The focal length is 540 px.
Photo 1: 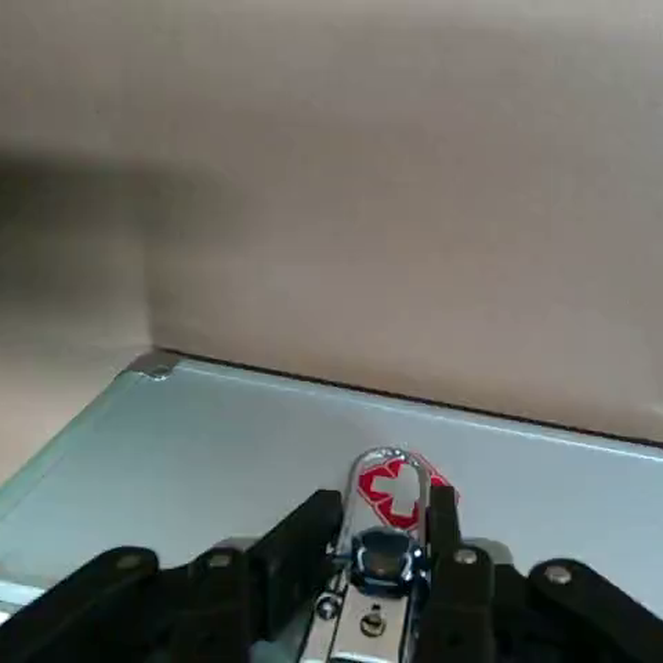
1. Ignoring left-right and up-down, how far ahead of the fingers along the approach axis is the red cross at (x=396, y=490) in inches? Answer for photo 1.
0.7 in
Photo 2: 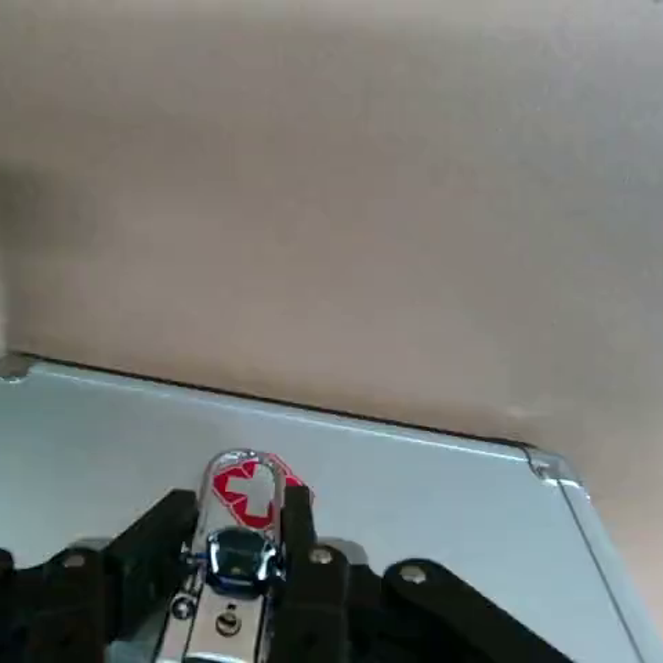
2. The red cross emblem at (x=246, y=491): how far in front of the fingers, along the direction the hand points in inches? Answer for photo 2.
0.6 in
